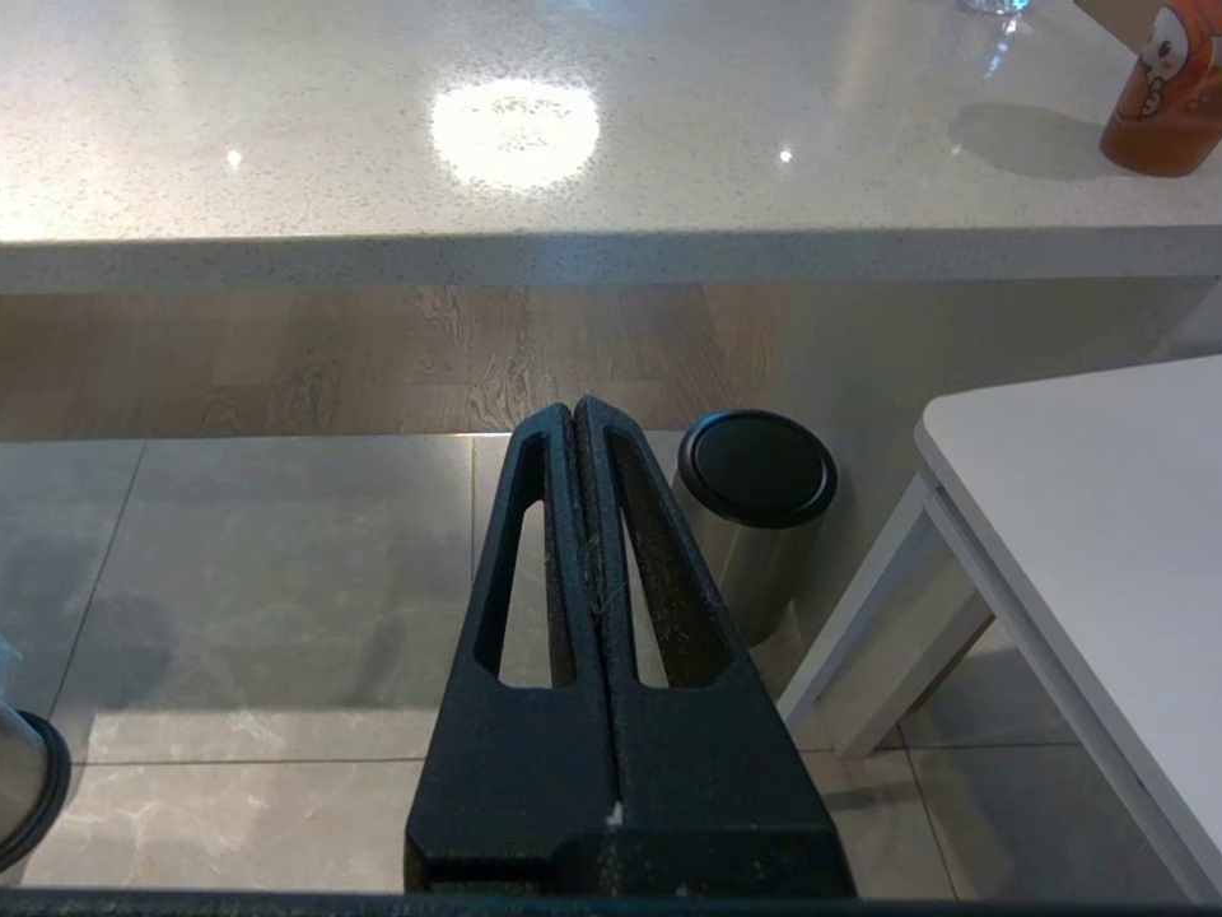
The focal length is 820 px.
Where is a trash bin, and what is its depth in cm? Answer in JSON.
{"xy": [756, 479], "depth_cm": 102.7}
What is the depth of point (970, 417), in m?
0.52
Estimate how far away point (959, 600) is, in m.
0.83
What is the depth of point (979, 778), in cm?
108.1
